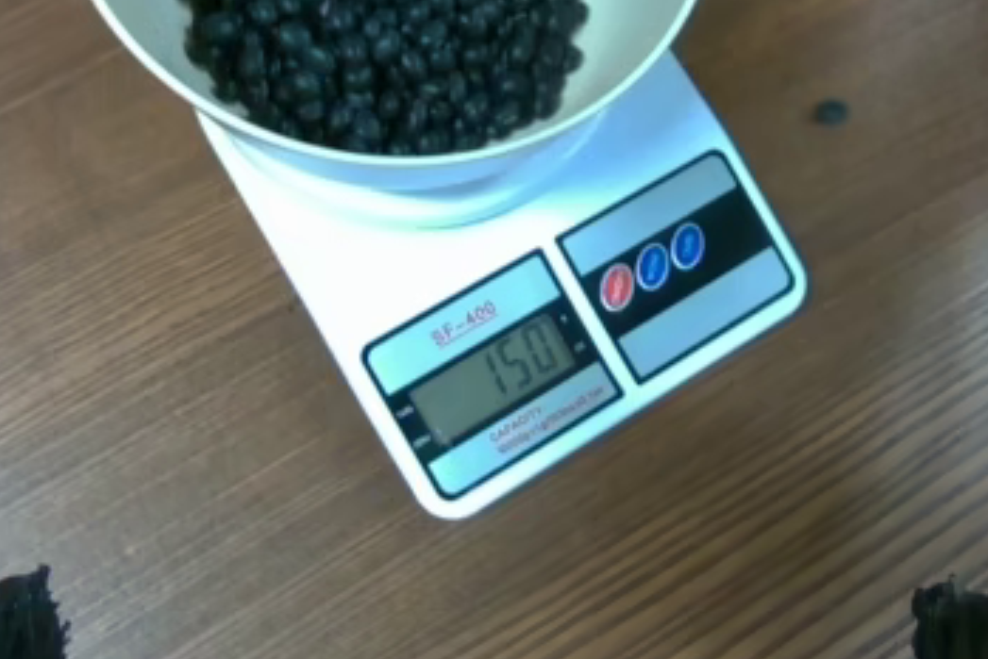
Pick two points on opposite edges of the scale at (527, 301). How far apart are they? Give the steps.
Real span ≈ 15.1 cm
Edge pixels: (319, 327), (707, 104)
Span in the image = √((707 - 319)² + (327 - 104)²) = 448 px
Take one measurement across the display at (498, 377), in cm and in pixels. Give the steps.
Real span ≈ 5.1 cm
Edge pixels: (427, 421), (562, 338)
Span in the image = √((562 - 427)² + (421 - 338)²) = 158 px
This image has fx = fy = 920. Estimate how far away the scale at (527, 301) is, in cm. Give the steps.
Distance from the camera = focal length × real span / span in the image = 920 × 15.1 / 448 = 31.0 cm
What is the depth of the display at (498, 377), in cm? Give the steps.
Distance from the camera = focal length × real span / span in the image = 920 × 5.1 / 158 = 29.7 cm
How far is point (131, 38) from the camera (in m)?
0.211
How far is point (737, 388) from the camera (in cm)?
32.2
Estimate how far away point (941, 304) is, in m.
0.339
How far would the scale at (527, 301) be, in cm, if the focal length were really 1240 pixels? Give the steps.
Distance from the camera = focal length × real span / span in the image = 1240 × 15.1 / 448 = 41.8 cm
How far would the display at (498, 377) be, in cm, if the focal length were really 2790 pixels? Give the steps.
Distance from the camera = focal length × real span / span in the image = 2790 × 5.1 / 158 = 90.1 cm
